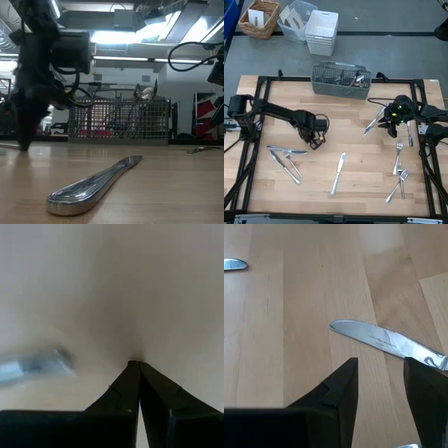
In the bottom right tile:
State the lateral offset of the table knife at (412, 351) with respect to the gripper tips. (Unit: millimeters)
right 30 millimeters
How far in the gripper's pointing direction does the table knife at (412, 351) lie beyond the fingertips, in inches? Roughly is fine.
2 inches
